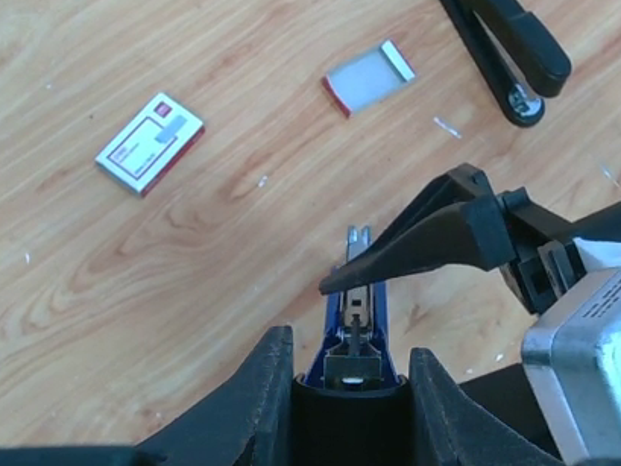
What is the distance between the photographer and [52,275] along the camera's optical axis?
406mm

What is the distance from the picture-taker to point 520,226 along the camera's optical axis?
23.2 centimetres

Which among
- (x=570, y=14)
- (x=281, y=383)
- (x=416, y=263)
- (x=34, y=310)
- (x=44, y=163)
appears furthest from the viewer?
(x=570, y=14)

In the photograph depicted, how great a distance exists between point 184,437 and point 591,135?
0.499 m

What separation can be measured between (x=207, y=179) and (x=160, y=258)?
6.7 cm

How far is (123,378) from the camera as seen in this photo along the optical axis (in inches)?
15.40

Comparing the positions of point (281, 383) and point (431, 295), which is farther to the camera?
point (431, 295)

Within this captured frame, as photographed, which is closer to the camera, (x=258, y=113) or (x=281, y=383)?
(x=281, y=383)

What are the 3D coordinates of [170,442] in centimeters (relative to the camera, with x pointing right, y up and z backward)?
(-2.0, -3.1, -8.6)

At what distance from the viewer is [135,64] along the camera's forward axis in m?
0.460

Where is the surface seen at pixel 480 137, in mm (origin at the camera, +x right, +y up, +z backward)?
(139, 78, -482)

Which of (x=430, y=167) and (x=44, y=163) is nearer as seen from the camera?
(x=44, y=163)

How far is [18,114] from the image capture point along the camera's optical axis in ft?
1.431

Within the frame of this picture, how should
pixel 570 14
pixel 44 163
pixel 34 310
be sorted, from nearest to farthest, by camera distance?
pixel 34 310 < pixel 44 163 < pixel 570 14

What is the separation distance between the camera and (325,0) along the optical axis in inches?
19.69

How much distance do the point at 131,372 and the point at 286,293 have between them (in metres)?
0.115

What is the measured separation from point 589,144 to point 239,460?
1.628 feet

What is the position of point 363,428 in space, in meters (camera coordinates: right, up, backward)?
(0.012, -0.043, -0.126)

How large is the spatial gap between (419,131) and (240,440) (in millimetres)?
416

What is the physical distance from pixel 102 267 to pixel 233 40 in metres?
0.201

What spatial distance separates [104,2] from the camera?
47.1 centimetres

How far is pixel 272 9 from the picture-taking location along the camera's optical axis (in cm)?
49.1

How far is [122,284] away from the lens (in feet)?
1.344
